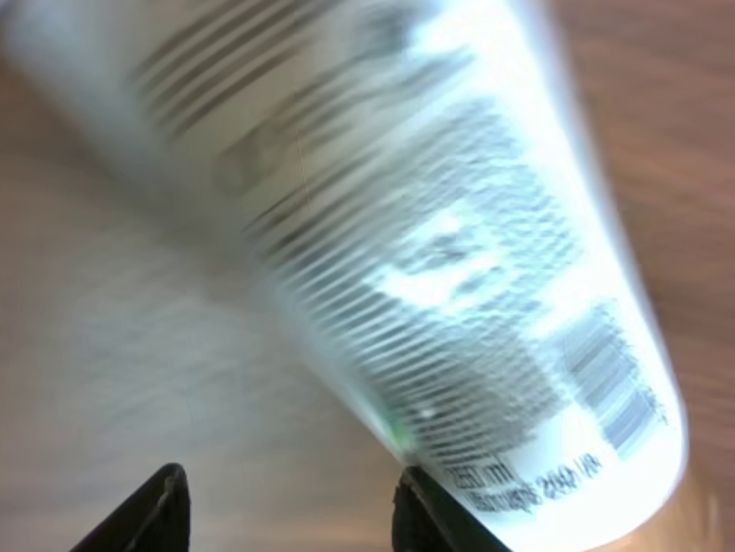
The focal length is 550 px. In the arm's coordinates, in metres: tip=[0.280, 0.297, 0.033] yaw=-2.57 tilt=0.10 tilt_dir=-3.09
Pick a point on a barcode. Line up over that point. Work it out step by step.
Barcode: pixel (594, 350)
Where the gripper would land: (274, 363)
Gap right in the picture ~ 0.064 m
Gap up in the picture ~ 0.013 m
Picture right, in the arm's axes = (cos(yaw), sin(yaw)) = (cos(-2.57), sin(-2.57)) = (-0.841, -0.541)
Picture up, in the arm's axes = (-sin(yaw), cos(yaw)) = (0.541, -0.841)
Move = gap right * picture right + gap up * picture up = 0.064 * (-0.841, -0.541) + 0.013 * (0.541, -0.841) = (-0.047, -0.046) m
New position = tip + move = (0.280, 0.297) + (-0.047, -0.046) = (0.233, 0.251) m
Distance to move = sqrt((-0.047)**2 + (-0.046)**2) = 0.066 m
Lined up to begin with (within 0.02 m)? 0.066 >= 0.02, so no
